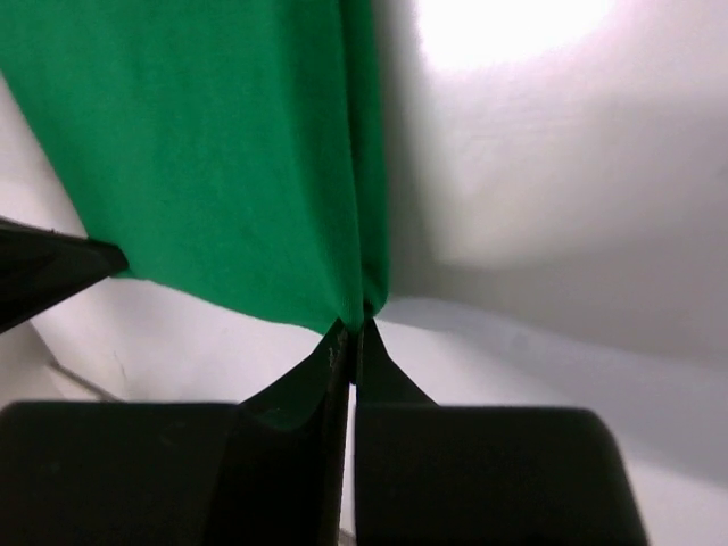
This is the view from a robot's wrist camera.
Query: Work out which of pixel column 618, row 189 and pixel column 677, row 477 is closer to the camera.
Result: pixel column 618, row 189
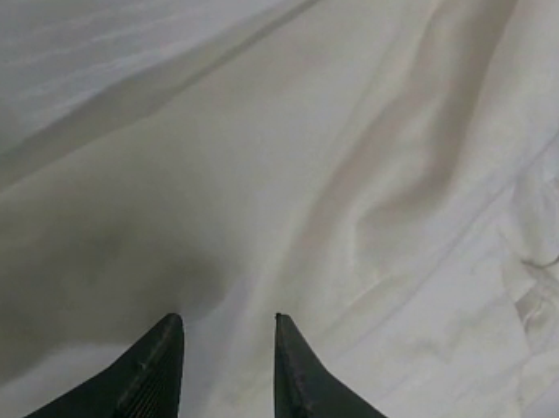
Query: Work out which of pixel column 551, row 394 and pixel column 126, row 45 is closer to the camera.
Result: pixel column 126, row 45
